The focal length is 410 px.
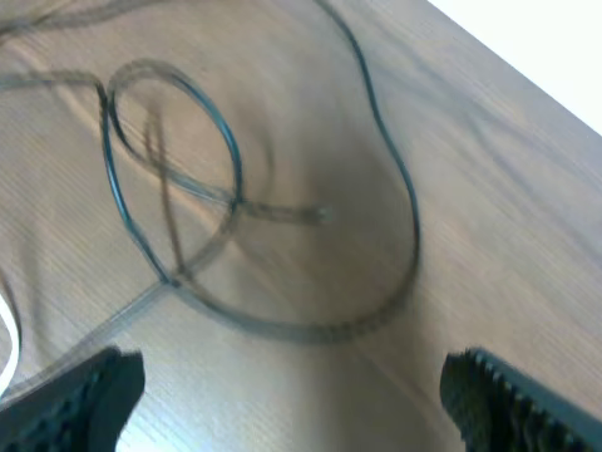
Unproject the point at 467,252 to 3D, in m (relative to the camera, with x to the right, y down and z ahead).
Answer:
(0.141, 0.023, 0.347)

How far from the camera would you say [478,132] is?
39.4cm

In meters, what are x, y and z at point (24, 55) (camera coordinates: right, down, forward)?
(-0.222, -0.136, 0.320)

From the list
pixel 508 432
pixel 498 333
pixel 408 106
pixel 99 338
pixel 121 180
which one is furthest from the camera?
pixel 408 106

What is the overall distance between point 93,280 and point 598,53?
1.549 ft

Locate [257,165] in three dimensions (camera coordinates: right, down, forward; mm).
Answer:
(-36, -50, 333)

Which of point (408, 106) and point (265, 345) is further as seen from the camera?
point (408, 106)

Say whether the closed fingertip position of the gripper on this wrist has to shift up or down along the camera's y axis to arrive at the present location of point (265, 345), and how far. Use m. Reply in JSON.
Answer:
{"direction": "down", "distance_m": 0.051}

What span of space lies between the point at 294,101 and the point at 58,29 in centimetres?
20.5

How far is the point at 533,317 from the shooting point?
341mm

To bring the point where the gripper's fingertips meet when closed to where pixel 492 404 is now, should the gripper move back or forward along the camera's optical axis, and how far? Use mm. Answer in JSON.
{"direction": "back", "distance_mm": 19}

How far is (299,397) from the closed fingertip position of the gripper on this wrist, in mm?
204

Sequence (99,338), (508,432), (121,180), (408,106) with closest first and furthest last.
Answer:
1. (508,432)
2. (99,338)
3. (121,180)
4. (408,106)

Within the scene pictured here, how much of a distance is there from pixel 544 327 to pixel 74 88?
16.96 inches

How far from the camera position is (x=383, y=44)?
405 millimetres

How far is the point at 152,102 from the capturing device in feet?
1.084

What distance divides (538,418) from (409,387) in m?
0.254

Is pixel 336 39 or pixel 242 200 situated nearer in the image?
pixel 242 200

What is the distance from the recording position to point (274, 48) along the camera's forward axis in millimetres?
375

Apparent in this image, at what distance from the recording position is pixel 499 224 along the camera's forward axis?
36.4 cm

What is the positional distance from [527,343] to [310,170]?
22.7 centimetres

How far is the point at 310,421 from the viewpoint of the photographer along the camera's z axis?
0.911 feet

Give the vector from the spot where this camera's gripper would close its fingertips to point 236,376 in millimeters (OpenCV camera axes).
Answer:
(-42, 68, 182)

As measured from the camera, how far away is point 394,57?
1.320 ft

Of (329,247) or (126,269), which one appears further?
(329,247)

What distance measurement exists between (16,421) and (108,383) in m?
0.022

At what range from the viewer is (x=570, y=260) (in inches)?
14.49
